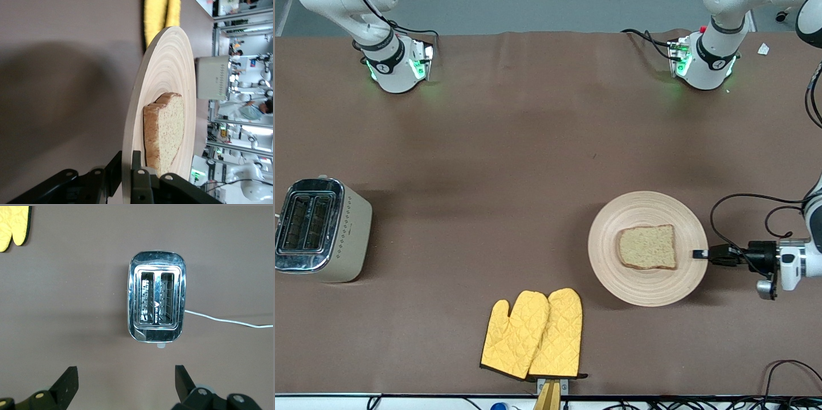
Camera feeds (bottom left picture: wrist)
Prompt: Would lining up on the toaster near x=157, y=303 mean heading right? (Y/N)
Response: Y

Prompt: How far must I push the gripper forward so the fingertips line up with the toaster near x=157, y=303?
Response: 28.4cm

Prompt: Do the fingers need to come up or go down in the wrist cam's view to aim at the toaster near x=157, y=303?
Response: up

